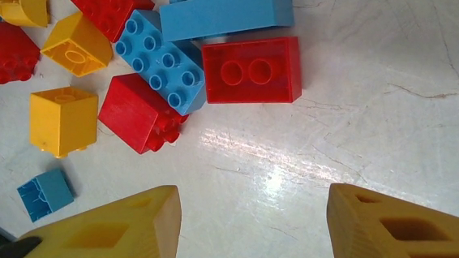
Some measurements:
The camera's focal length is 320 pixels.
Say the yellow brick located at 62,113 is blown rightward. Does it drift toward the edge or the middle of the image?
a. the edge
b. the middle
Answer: b
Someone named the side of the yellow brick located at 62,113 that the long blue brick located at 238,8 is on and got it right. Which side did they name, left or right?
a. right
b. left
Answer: a
